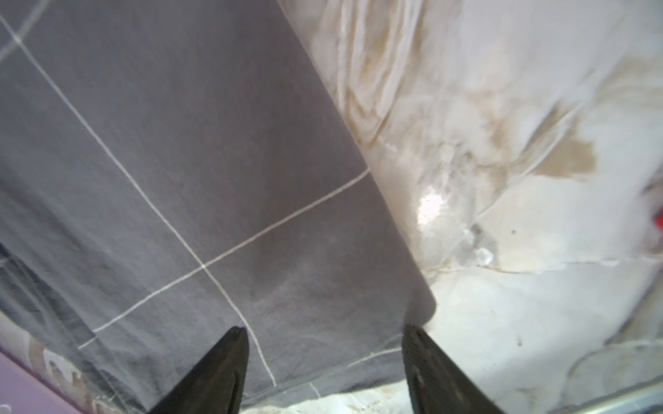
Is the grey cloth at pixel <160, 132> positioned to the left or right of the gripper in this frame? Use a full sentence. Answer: Relative to my fingers, the grey cloth at pixel <160, 132> is on my left.
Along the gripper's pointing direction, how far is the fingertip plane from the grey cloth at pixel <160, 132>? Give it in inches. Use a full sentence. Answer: The forward offset of the grey cloth at pixel <160, 132> from the gripper's fingertips along the approach axis is 1.3 inches.
